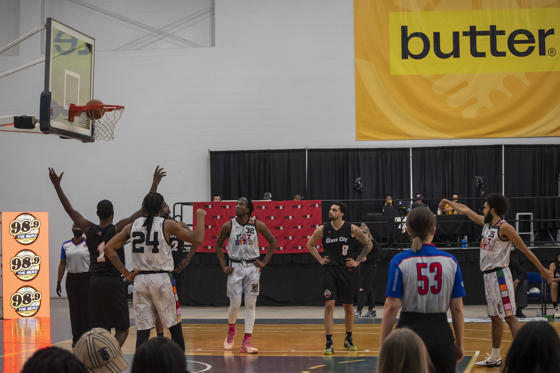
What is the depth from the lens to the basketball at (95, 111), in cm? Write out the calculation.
Edges: (95, 99), (95, 119)
Real size across the line of sight ≈ 24.7 cm
Apparent size = 119 - 99 = 20 px
Focal length ≈ 1030 px
Distance = focal length * real size / apparent size = 1030 * 24.7 / 20 = 1272.0 cm
